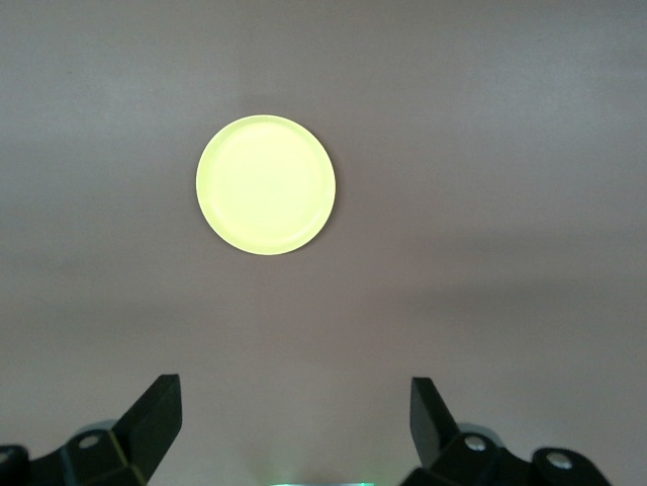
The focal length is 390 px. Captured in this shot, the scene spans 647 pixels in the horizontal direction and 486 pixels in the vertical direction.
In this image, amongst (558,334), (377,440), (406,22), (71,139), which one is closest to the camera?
(406,22)

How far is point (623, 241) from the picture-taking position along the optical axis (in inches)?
21.83

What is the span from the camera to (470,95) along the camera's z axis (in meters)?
0.509

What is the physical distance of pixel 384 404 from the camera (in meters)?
0.616

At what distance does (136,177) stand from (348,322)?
0.362m

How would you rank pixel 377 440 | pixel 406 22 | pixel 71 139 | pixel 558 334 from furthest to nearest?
pixel 377 440, pixel 558 334, pixel 71 139, pixel 406 22

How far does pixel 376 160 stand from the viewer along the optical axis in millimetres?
529

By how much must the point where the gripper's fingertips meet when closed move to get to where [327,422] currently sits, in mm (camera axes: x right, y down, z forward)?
(12, 225, 461)

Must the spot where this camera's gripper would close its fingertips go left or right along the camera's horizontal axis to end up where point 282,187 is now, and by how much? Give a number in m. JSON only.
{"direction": "left", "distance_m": 0.048}

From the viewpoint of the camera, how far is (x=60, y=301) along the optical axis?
22.62 inches

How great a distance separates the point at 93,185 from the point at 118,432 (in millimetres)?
514

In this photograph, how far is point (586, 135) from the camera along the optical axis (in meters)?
0.520

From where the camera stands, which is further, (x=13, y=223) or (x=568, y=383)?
(x=568, y=383)

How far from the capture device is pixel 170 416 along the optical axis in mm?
140

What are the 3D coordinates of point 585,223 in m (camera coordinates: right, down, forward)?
(0.367, -0.030, 0.548)

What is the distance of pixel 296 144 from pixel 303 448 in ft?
1.573

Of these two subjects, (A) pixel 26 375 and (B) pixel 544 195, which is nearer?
(B) pixel 544 195

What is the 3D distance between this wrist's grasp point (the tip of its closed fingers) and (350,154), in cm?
40.8

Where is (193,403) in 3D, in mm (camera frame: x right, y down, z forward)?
(-209, 251, 615)

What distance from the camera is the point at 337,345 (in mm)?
592

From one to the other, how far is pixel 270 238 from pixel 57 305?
33.8 centimetres

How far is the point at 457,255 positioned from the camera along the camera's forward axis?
55.9cm

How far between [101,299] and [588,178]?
71.6cm

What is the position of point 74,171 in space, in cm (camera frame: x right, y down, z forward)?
(-34.5, -10.0, 53.2)

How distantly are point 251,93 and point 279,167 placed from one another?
10.1 centimetres

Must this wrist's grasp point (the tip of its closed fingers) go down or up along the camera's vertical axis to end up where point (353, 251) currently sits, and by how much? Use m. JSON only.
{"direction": "up", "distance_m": 0.050}
